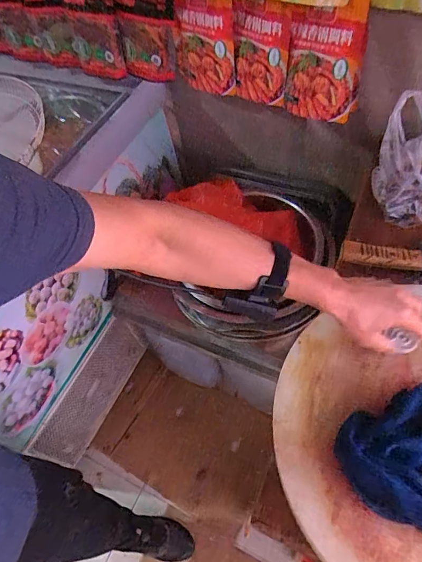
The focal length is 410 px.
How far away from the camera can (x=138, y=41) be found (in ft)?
3.187

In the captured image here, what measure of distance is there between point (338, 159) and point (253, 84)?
0.876ft

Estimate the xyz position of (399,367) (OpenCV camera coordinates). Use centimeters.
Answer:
(26.3, 12.0, 56.7)

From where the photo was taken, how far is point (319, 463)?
20.09 inches

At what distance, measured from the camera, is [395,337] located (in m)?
0.558

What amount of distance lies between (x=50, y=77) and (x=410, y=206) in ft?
3.503

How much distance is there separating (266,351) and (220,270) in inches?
21.69

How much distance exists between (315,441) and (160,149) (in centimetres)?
90.1

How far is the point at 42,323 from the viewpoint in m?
0.949

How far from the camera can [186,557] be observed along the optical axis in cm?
112.7

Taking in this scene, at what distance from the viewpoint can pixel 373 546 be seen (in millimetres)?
463

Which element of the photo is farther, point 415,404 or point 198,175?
point 198,175

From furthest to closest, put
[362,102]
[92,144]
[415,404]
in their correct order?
[92,144] → [362,102] → [415,404]

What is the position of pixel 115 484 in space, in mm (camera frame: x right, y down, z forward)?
(-291, 618, 1260)

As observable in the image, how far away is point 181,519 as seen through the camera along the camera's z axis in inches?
46.79

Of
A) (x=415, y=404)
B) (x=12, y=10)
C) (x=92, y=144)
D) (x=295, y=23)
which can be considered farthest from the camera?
(x=92, y=144)

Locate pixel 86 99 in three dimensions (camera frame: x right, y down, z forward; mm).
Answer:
(-365, -535, 1174)

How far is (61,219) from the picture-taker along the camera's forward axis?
1.048 feet

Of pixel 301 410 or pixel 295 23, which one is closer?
pixel 301 410

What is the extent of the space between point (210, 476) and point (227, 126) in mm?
1026

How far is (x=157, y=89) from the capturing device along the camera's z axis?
1.059 metres

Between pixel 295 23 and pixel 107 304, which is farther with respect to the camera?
pixel 107 304

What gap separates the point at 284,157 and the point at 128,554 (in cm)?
115.3
